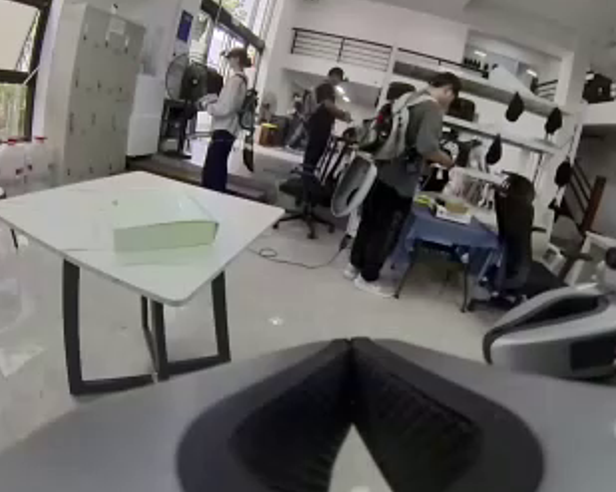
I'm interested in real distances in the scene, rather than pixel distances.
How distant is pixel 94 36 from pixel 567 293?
374.0 cm

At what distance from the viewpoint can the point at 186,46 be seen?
405.6 centimetres

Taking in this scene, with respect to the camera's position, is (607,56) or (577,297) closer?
(577,297)

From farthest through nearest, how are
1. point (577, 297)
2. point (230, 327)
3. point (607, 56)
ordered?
point (607, 56) → point (230, 327) → point (577, 297)

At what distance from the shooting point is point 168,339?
1.419 m

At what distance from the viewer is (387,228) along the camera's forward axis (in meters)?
2.113

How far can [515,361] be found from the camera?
0.165 metres

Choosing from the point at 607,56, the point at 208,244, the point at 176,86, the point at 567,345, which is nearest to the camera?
the point at 567,345

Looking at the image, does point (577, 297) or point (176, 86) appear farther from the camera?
point (176, 86)

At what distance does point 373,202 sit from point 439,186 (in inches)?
88.76

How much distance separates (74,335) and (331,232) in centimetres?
262.1

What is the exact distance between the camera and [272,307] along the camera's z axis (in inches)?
74.55

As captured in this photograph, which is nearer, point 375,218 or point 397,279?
point 375,218

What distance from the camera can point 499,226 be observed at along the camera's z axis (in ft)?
6.055

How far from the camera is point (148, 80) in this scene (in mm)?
3216

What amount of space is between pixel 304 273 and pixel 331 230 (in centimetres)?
106.3

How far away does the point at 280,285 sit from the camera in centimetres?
213.2

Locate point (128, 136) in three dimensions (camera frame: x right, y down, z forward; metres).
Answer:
(-2.236, -1.267, 3.299)

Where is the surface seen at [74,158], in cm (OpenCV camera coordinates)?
(-244.8, -81.4, 267.4)

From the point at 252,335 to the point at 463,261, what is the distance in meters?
1.701

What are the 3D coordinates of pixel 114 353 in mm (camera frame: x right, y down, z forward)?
(-880, 510, 1270)

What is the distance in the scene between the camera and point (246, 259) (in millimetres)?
2370

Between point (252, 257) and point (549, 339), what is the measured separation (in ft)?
7.693
